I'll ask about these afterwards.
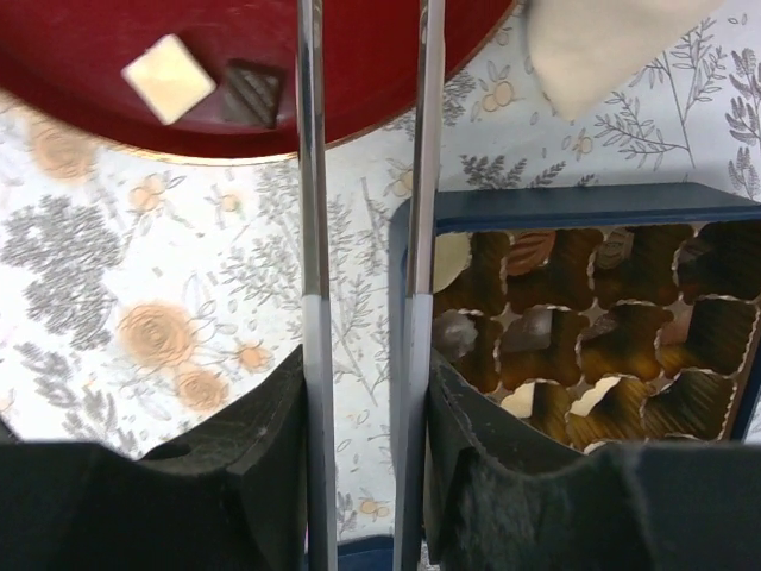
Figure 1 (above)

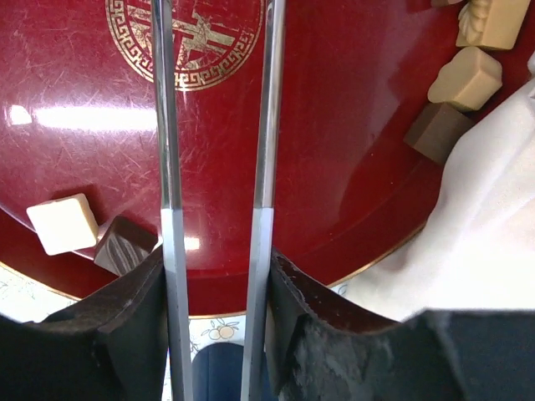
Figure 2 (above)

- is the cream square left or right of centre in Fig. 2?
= left
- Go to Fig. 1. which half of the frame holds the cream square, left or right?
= left
